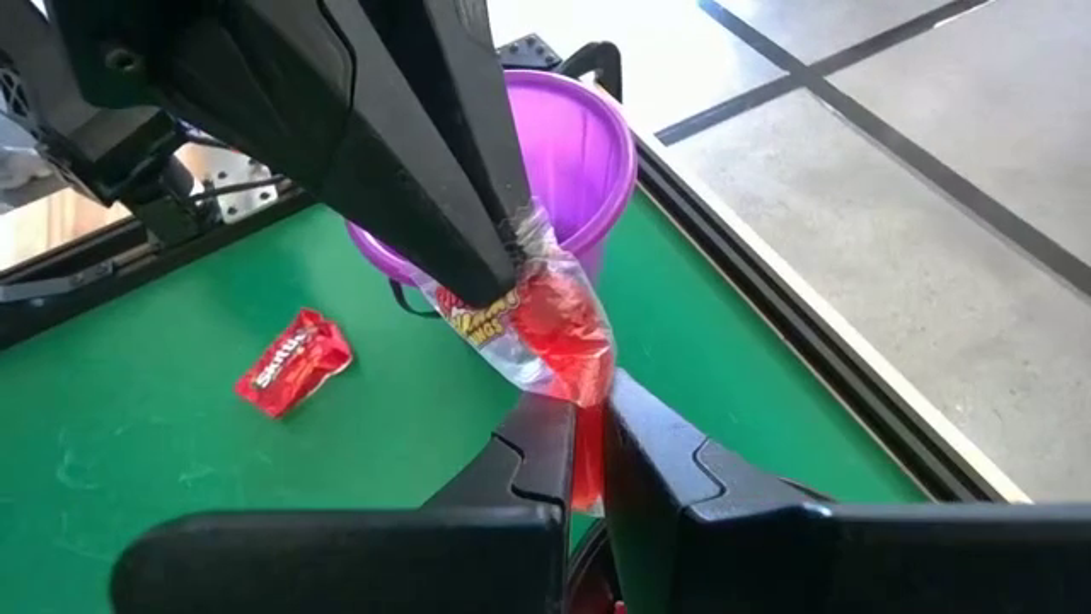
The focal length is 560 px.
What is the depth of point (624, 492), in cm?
8.0
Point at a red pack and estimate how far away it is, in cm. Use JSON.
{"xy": [309, 355], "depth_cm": 40.5}
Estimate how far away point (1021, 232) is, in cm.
135.6
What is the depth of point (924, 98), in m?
1.651
